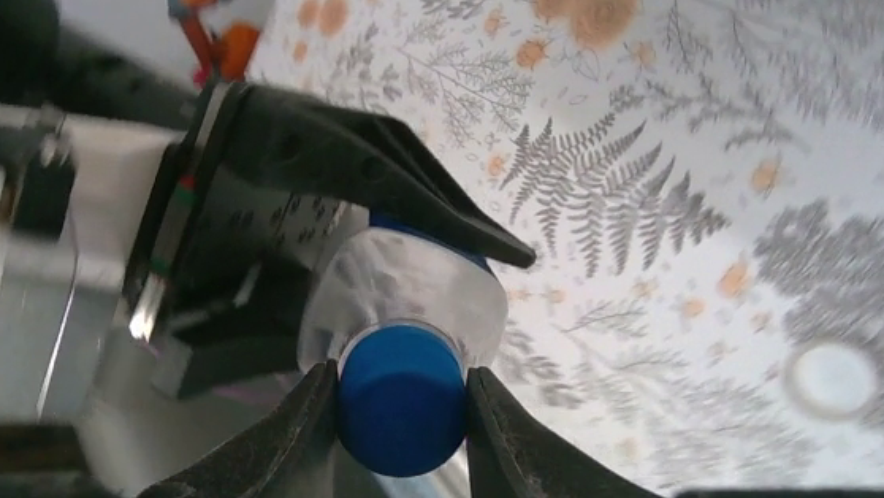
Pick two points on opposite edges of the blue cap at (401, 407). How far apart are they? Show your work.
Physical size: about 3.3 cm
Opposite edges: (401, 325), (401, 476)
Size in pixels = 476 - 325 = 151 px
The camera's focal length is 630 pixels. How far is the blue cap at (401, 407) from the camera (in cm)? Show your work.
Distance from the camera = focal length * physical size / size in pixels = 630 * 3.3 / 151 = 13.8 cm
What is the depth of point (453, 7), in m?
0.490
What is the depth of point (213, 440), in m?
0.714
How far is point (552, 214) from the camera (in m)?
0.425
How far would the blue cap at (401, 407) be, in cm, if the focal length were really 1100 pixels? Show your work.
Distance from the camera = focal length * physical size / size in pixels = 1100 * 3.3 / 151 = 24.0 cm
